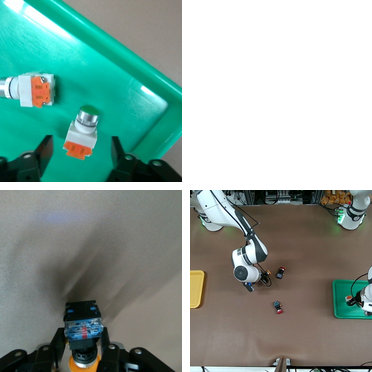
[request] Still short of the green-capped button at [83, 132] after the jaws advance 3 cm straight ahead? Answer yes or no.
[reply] no
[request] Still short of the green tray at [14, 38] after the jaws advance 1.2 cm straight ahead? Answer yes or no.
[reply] yes
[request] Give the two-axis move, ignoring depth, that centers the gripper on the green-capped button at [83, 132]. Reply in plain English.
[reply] Correction is 0.1 cm to the right and 1.2 cm up.
